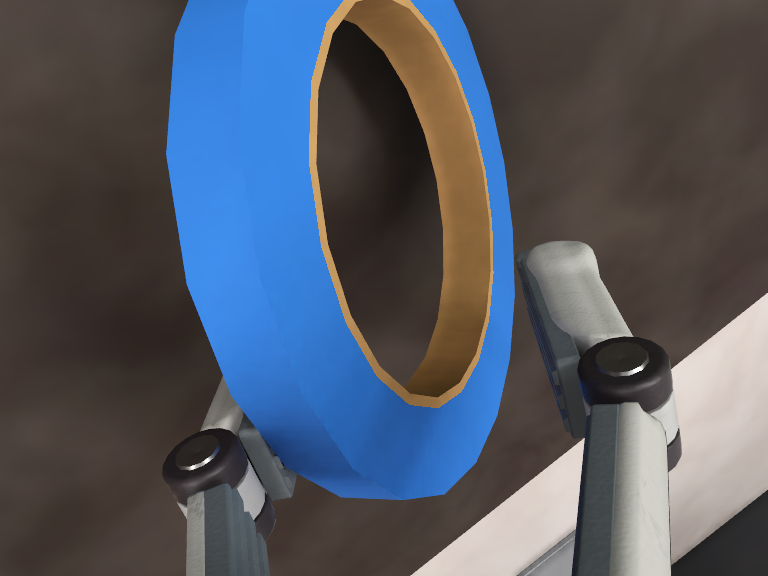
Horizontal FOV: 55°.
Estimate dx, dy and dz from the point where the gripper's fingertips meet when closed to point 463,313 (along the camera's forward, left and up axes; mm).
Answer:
(42, -13, 6)

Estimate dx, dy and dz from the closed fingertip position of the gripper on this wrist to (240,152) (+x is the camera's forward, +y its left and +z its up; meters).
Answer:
(-0.036, 0.023, 0.029)

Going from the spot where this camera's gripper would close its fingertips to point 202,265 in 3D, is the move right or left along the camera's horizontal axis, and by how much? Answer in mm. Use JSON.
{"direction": "left", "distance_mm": 29}

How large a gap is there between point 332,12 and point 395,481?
7.6cm

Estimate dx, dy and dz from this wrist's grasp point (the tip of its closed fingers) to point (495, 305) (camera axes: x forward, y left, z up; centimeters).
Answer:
(4.5, -2.1, 0.8)

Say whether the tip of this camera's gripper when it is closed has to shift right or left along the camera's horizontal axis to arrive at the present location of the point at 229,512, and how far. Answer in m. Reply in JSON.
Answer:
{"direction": "left", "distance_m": 0.026}

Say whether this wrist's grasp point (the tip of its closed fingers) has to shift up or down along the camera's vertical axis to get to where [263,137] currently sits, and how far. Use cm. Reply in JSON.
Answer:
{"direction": "up", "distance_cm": 3.2}

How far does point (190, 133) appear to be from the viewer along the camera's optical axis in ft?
0.317

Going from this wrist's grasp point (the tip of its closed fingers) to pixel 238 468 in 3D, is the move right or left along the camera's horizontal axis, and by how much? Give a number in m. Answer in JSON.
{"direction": "left", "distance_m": 0.027}

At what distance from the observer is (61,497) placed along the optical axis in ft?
0.696

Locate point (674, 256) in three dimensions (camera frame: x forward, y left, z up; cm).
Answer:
(27.6, -10.9, 1.2)

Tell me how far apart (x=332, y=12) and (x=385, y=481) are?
0.247 ft

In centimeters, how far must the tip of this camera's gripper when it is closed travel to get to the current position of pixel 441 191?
6.3

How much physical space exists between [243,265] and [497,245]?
0.097m

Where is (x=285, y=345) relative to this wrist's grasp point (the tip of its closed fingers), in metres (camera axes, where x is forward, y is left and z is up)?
(-0.032, 0.018, 0.004)

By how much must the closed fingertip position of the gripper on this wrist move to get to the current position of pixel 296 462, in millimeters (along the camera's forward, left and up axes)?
(-16, 19, -15)

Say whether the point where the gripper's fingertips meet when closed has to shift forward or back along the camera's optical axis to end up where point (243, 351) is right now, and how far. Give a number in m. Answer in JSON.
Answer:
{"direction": "back", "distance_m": 0.029}

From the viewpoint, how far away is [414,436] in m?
0.129

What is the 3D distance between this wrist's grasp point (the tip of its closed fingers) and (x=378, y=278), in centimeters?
9.0

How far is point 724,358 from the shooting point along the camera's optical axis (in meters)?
2.129
